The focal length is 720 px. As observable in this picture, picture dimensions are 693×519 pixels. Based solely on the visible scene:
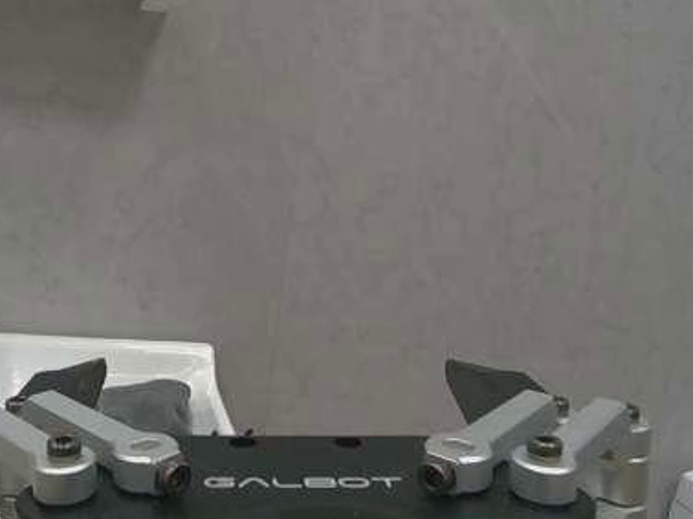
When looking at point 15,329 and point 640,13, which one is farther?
point 640,13

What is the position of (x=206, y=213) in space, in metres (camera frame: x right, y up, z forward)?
(-0.158, 0.051, 0.791)

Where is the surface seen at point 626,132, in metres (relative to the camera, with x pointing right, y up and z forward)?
(0.350, 0.162, 0.954)

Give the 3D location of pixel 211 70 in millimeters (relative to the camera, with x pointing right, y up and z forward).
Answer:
(-147, 206, 759)

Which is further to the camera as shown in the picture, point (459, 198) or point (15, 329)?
point (459, 198)

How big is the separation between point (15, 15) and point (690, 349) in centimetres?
95.5

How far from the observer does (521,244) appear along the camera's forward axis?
3.071 ft

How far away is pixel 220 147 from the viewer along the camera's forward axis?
78.1 centimetres

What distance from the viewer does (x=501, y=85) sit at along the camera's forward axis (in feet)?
2.895

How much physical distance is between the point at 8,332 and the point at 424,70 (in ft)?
1.826

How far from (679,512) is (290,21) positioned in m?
0.843

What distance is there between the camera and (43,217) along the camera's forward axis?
73.1cm

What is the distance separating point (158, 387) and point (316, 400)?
0.239 meters

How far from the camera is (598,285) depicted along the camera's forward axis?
987mm

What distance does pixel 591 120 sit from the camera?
934mm

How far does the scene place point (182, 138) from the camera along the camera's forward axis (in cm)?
76.4

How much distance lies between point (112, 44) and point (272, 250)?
0.289 meters

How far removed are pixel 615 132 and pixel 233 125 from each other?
490mm

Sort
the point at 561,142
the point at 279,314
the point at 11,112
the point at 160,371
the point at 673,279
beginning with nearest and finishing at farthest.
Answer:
1. the point at 11,112
2. the point at 160,371
3. the point at 279,314
4. the point at 561,142
5. the point at 673,279

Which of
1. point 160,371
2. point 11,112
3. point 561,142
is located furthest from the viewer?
point 561,142

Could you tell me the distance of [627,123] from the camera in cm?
95.3

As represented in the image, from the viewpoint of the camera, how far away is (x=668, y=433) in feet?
3.511
